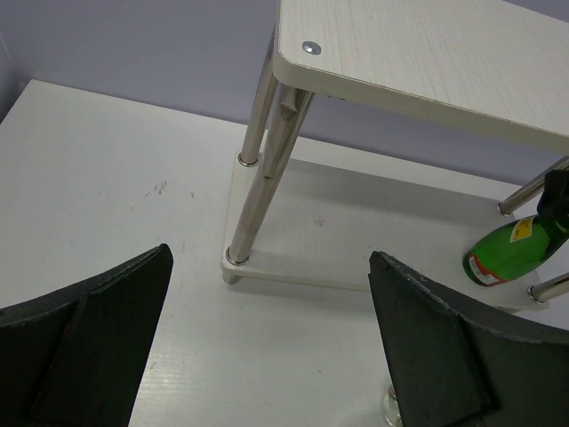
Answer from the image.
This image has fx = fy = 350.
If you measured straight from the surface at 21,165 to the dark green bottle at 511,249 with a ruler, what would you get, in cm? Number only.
68.2
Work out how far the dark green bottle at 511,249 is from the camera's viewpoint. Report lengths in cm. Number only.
44.9
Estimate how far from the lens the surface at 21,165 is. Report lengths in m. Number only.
0.490
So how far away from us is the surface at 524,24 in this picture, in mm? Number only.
321
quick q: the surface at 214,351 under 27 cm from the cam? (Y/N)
N.
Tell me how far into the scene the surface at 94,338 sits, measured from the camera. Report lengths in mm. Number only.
91
